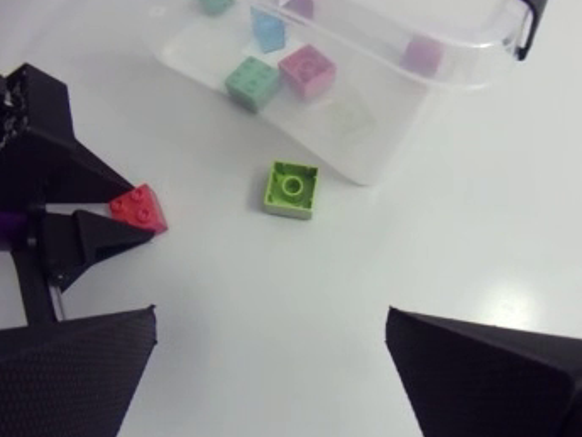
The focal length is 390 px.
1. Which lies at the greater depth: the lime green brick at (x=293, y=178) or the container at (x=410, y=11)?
It's the container.
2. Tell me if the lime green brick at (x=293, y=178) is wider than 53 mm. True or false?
False
